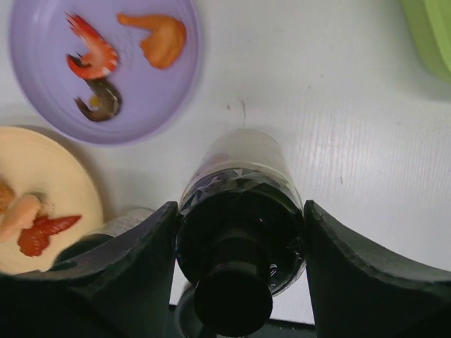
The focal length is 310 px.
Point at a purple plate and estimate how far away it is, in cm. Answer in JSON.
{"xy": [155, 89], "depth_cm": 31.8}
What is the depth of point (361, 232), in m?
0.325
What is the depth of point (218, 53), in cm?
31.3
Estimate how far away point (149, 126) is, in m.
0.314
